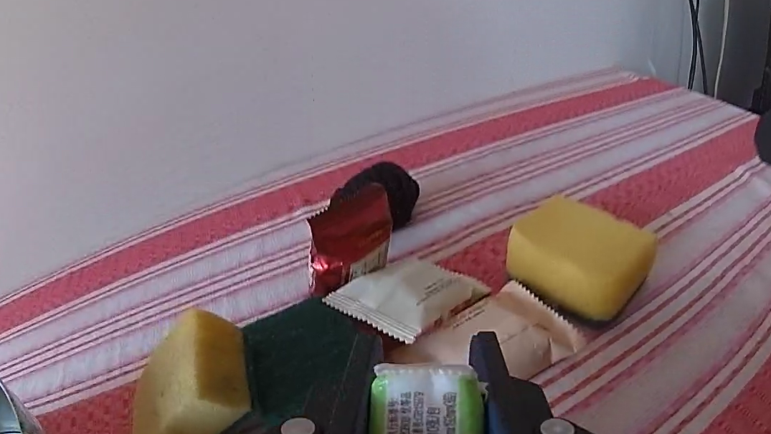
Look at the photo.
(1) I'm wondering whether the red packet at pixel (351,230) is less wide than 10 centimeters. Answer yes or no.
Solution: yes
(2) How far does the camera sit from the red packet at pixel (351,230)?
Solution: 20.5 centimeters
